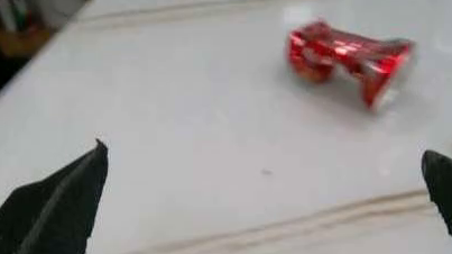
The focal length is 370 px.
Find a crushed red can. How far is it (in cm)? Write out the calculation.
Location: (316, 47)
Edge pixels: (287, 52), (404, 77)
Span in pixels = √((404 − 287)² + (77 − 52)²) = 120 px
Physical span ≈ 11.5 cm
Depth = focal length × physical span / span in pixels = 370 × 11.5 / 120 = 35.5 cm
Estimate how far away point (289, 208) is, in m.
0.30
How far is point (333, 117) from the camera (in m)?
0.35
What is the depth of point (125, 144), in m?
0.39
